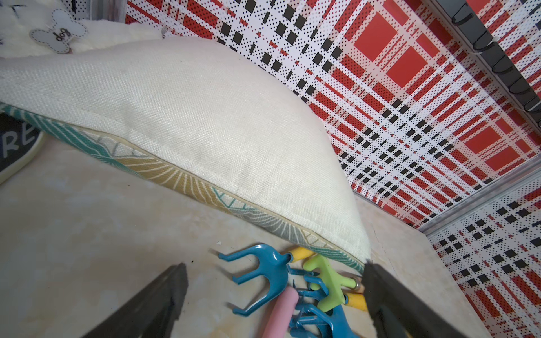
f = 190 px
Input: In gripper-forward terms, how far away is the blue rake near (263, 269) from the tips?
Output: 118 millimeters.
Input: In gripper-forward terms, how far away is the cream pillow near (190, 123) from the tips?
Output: 123 millimeters.
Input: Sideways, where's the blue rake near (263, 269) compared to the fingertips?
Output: Left: 13 millimeters.
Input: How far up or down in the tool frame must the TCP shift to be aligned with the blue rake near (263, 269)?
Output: Down: 158 millimeters.
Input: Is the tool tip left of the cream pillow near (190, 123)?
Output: Nope.
